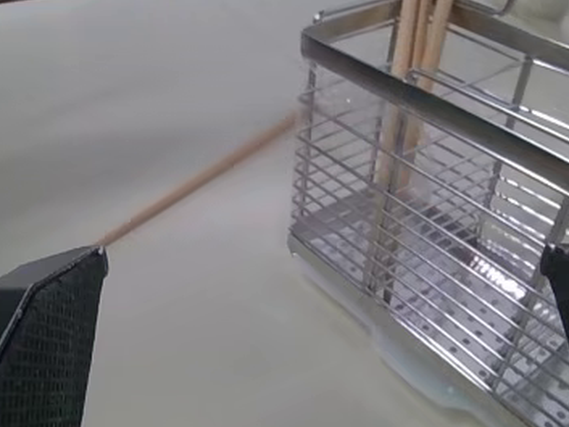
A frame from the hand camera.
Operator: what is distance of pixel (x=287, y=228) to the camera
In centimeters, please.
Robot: 38.9 centimetres
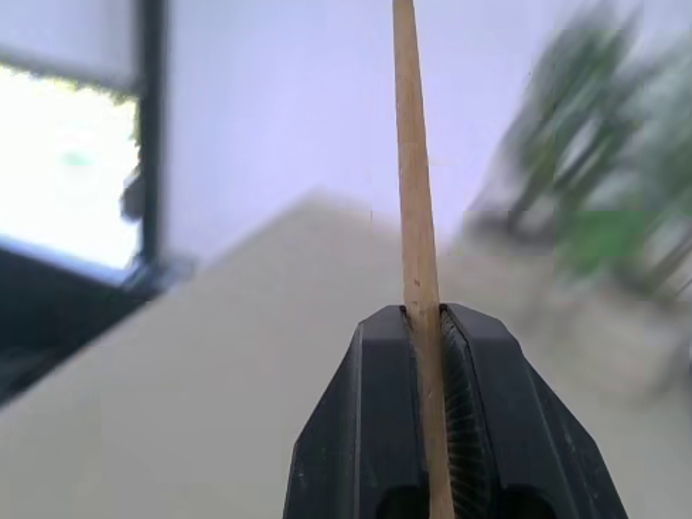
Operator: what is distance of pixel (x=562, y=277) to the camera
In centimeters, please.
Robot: 47.4 centimetres
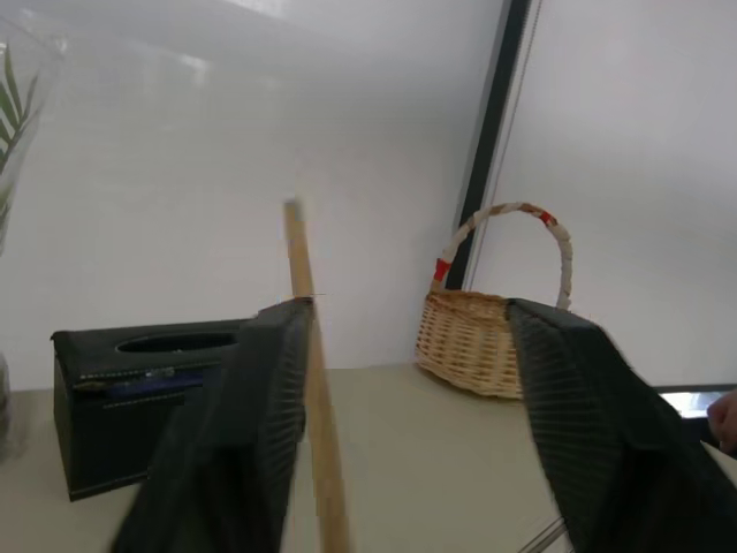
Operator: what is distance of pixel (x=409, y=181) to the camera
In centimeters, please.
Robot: 78.4 centimetres
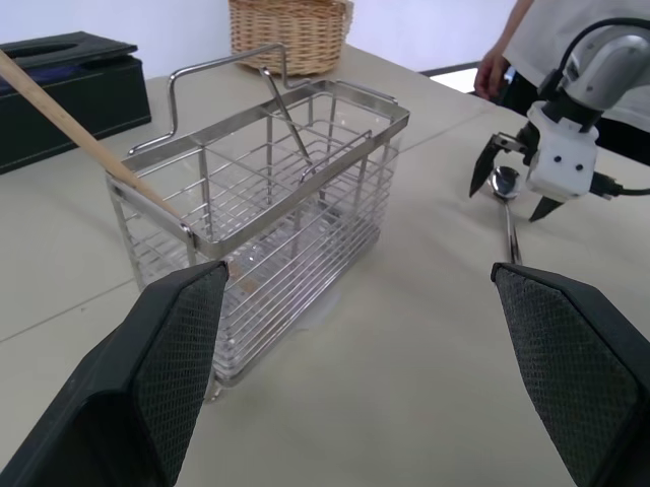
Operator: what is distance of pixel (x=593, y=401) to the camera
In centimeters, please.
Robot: 6.5 centimetres
